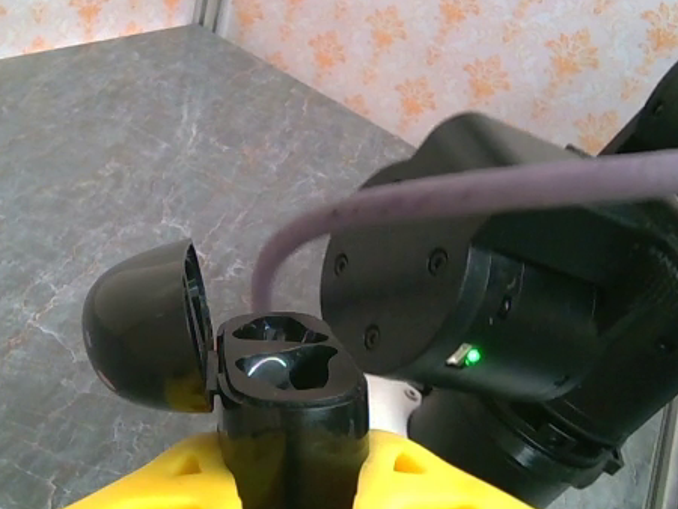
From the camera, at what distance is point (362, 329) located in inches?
6.13

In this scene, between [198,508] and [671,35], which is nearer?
[198,508]

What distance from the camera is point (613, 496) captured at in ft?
1.37

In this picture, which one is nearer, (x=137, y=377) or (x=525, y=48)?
(x=137, y=377)

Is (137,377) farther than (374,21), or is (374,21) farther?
(374,21)

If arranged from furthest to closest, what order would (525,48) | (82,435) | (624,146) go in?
(525,48), (82,435), (624,146)

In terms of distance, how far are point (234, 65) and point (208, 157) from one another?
0.23 meters

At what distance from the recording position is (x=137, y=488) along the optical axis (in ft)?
0.22

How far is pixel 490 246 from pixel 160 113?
546mm

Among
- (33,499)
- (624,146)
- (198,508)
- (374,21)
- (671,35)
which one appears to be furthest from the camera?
(374,21)

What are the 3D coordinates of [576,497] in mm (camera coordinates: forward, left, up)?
(406, -157, -162)

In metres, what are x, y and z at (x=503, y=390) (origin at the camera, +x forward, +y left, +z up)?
(0.158, -0.042, -0.035)

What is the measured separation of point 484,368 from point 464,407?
2.82 inches

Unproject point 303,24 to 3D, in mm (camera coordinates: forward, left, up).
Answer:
(806, 49, 314)

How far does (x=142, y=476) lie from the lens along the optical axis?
0.07 m

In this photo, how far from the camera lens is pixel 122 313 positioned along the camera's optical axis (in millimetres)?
74

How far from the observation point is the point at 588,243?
14.0cm

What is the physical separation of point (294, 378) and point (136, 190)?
45.4cm

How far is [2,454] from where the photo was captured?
0.30 m

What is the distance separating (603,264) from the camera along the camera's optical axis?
0.15m

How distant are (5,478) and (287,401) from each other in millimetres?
292

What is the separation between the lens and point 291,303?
0.46 m

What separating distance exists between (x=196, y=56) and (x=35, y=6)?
0.638 feet
